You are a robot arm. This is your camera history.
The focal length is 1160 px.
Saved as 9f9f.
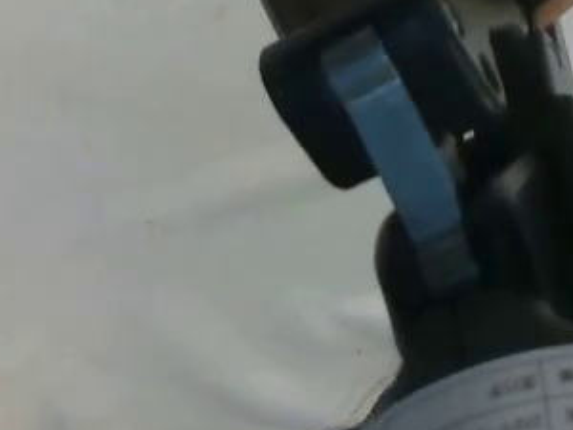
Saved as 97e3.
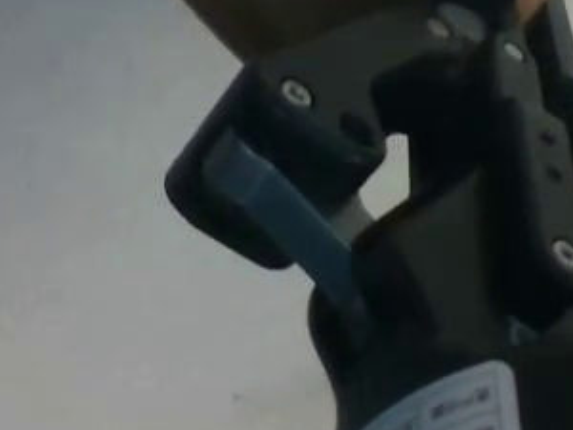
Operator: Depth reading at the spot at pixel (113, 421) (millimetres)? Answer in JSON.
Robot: {"estimate_mm": 479}
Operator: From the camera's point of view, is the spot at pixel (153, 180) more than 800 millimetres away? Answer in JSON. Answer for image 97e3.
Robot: {"estimate": false}
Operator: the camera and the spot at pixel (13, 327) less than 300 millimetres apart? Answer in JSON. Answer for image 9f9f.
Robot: {"estimate": false}
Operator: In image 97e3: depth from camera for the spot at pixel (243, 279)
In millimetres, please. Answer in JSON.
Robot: {"estimate_mm": 435}
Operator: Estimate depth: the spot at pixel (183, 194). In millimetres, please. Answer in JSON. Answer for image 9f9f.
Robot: {"estimate_mm": 597}
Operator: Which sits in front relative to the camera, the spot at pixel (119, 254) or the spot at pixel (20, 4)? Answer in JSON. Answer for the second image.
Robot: {"estimate": "spot at pixel (20, 4)"}
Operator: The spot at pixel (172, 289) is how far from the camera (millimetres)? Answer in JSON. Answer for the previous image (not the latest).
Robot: {"estimate_mm": 679}
